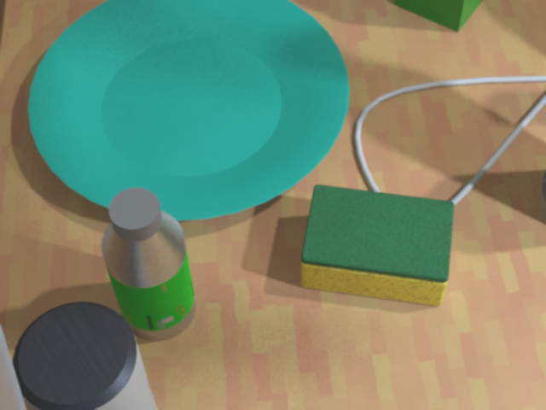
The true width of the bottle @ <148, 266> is 5 cm.
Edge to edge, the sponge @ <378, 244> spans 10 cm.
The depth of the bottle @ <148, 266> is 56 cm.
